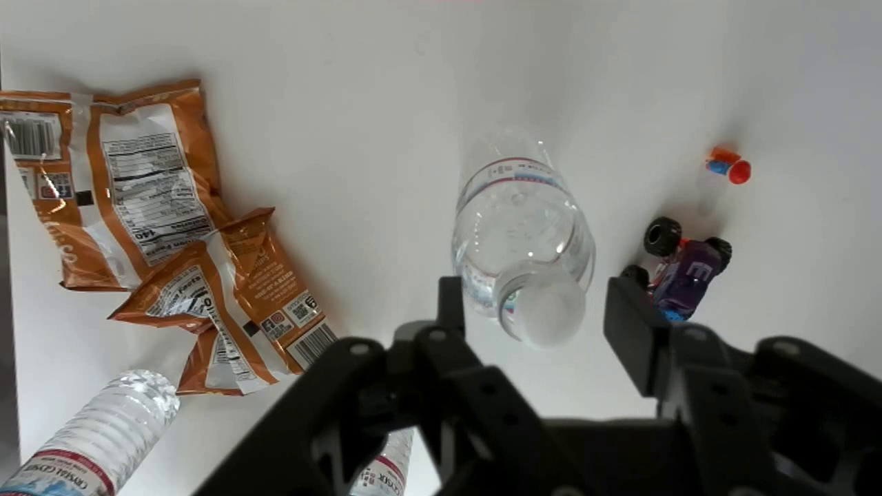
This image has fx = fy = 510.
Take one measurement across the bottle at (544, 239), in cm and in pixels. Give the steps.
Actual size ≈ 6.2 cm
Opposite edges: (455, 228), (594, 246)
Size in the image = √((594 - 455)² + (246 - 228)²) = 140 px
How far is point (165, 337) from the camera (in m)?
0.431
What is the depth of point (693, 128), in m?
0.330
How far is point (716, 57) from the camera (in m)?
0.312
